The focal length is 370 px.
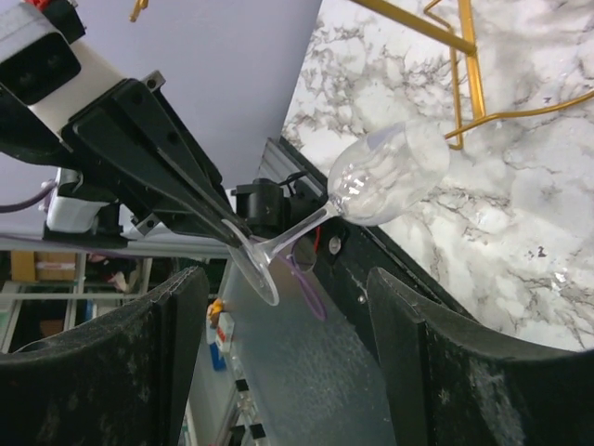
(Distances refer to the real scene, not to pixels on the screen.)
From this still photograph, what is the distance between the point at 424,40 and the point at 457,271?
0.960 feet

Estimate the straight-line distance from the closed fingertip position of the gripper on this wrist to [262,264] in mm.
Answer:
93

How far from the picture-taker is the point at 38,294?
2232 millimetres

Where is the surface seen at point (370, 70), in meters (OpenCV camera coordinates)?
(0.108, -0.236, 0.549)

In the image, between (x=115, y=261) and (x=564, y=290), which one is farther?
(x=115, y=261)

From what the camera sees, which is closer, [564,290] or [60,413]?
[60,413]

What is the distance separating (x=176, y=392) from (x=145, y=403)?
0.074 feet

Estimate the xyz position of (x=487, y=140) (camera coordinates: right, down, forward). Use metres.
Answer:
(0.195, -0.088, 0.374)

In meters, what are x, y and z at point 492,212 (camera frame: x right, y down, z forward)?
(0.194, -0.013, 0.364)

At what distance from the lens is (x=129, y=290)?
7.853 ft

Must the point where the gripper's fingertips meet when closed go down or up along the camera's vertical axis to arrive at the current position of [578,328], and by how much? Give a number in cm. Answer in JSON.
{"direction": "down", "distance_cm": 6.4}

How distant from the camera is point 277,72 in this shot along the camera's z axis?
775 mm

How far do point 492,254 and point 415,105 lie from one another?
21.5 cm

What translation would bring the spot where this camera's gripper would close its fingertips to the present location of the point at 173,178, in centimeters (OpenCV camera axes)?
(-7.6, -5.0, 8.6)

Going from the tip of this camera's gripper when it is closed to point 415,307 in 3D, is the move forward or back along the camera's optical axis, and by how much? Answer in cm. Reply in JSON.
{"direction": "back", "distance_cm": 5.4}

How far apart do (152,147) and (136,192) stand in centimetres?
3.8

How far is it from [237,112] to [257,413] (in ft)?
2.17

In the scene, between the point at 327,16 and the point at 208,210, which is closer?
the point at 208,210

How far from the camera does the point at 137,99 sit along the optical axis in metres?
0.23

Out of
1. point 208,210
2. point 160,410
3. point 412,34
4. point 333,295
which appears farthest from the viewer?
point 333,295

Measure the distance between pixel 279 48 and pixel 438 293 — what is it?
594 mm

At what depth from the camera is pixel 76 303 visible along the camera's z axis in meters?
2.41

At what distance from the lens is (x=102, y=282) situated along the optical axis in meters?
2.38

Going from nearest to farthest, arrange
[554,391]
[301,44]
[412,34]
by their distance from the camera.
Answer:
[554,391] < [412,34] < [301,44]

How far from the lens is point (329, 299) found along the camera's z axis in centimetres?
59.1

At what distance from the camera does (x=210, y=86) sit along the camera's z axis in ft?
2.43

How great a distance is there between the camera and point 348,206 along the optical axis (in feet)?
0.90
